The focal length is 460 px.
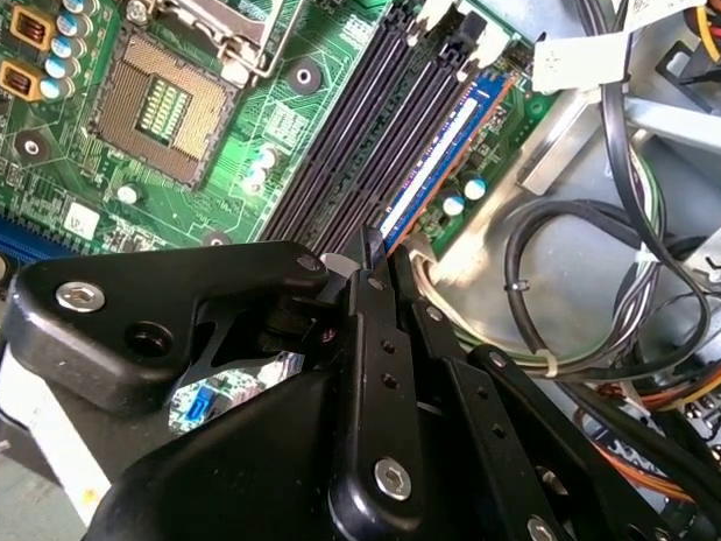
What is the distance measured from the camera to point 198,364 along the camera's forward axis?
0.300ft

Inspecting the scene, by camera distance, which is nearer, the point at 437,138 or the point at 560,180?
the point at 437,138

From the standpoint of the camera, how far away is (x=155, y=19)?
5.91 inches

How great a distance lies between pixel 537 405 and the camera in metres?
0.103

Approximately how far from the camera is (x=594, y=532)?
78 mm

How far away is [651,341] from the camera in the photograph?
229mm

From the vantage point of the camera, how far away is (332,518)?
0.061 metres

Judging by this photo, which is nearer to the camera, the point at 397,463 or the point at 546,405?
the point at 397,463

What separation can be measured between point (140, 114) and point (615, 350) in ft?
0.605

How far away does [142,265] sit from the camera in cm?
8.3

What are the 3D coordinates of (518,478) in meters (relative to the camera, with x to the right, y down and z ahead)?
(0.026, 0.034, 0.074)

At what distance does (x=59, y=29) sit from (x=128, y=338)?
0.431ft

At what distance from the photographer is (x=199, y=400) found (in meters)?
0.220

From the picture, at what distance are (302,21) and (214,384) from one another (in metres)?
0.164

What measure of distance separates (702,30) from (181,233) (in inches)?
7.36

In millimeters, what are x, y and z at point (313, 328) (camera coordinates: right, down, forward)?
(-11, 14, 111)

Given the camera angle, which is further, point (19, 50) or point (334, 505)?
point (19, 50)

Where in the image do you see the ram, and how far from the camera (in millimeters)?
(432,167), 150 millimeters
